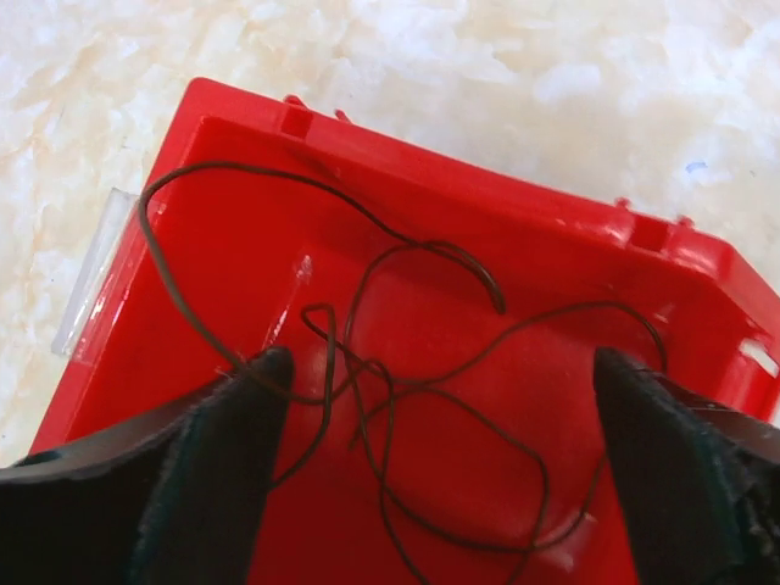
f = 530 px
- the red plastic bin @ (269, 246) lateral displacement from the fingertips: Left 2.4 inches.
- the red plastic bin offset from fingertips along pointing direction: 1.9 inches.
